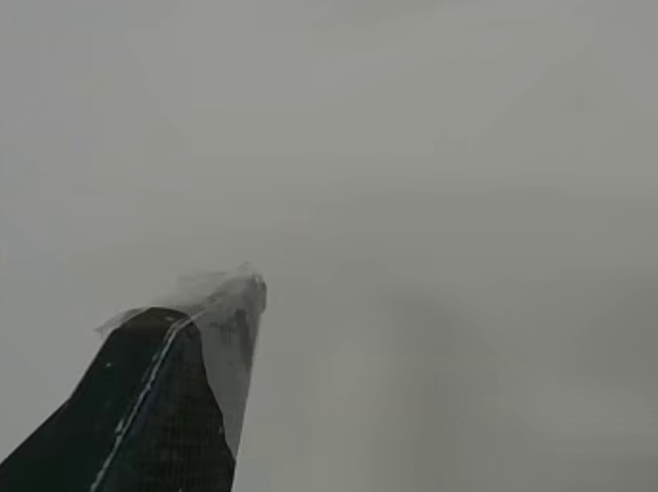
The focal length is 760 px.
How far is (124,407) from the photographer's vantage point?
0.07 meters

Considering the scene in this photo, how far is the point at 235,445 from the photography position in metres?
0.09

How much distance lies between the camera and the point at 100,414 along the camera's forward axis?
68 millimetres

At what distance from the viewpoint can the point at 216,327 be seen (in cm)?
8.6

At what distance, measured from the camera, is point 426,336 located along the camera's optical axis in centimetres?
14.4

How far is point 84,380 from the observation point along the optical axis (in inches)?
2.86

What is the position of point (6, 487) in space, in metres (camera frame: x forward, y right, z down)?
(0.064, -0.025, 0.019)

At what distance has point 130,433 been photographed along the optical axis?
0.07 meters

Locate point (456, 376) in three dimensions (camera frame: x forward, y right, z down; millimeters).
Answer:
(136, 23, 24)

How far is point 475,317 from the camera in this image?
0.14 meters

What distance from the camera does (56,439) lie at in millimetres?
67
